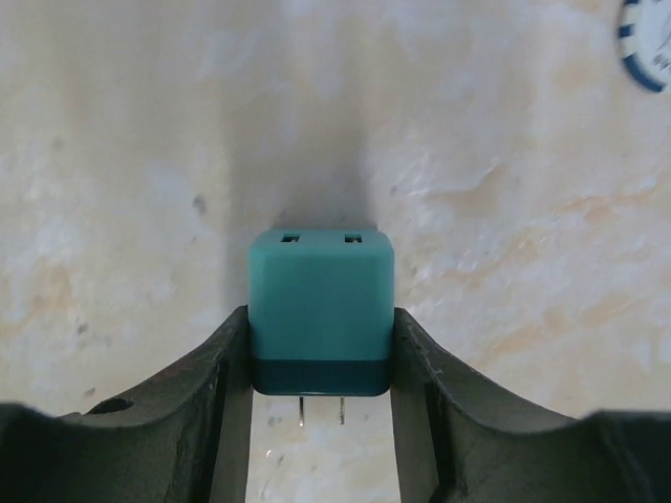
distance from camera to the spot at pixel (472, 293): 15.6 centimetres.
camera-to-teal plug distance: 12.2 centimetres.
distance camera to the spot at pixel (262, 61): 13.1 centimetres.
